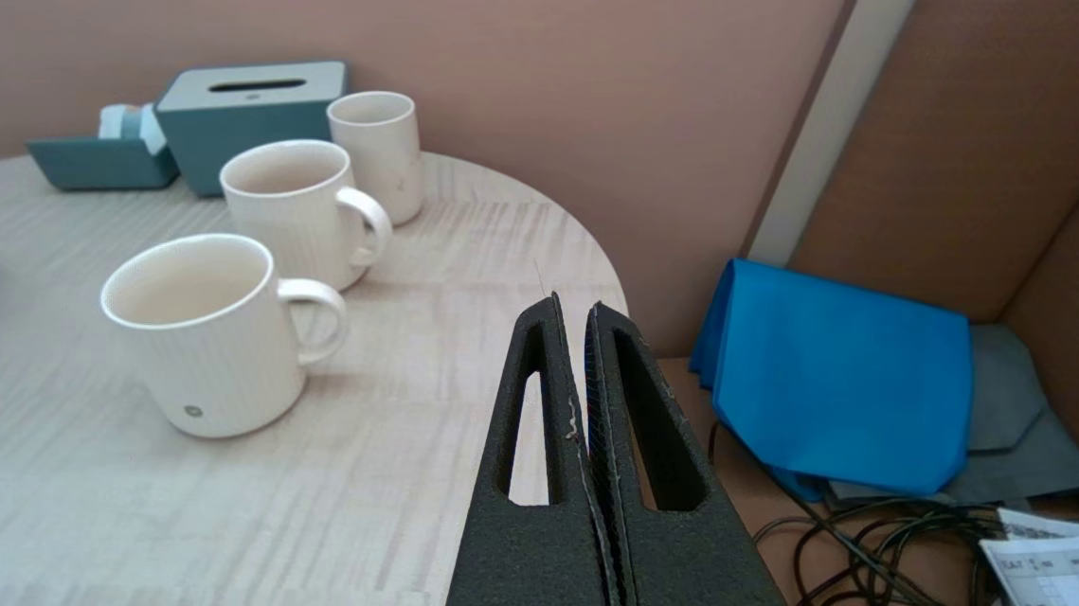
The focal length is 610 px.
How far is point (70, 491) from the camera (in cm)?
33.5
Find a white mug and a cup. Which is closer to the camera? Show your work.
White mug: pixel (195, 296), depth: about 37.6 cm
Cup: pixel (389, 178), depth: about 52.9 cm
Depths: 37.6 < 52.9
Answer: white mug
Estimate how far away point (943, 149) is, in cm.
61.0
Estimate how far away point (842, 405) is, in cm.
65.5
